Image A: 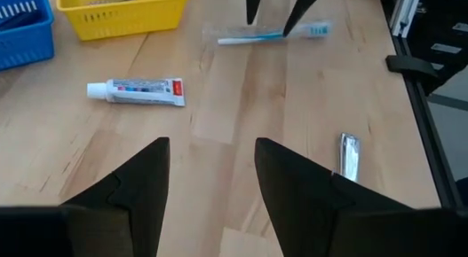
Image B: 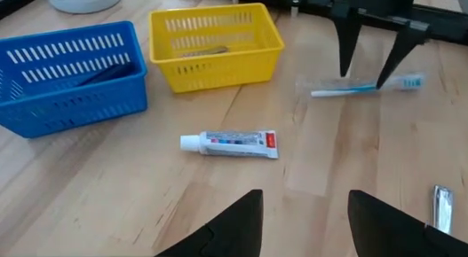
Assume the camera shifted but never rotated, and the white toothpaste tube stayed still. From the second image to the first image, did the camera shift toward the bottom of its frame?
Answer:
yes
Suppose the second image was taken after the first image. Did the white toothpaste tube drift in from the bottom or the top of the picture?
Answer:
the top
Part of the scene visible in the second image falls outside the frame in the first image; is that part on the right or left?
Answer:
left
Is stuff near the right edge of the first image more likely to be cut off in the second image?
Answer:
yes
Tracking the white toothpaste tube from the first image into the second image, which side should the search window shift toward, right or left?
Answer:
right
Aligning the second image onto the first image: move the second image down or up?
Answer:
up
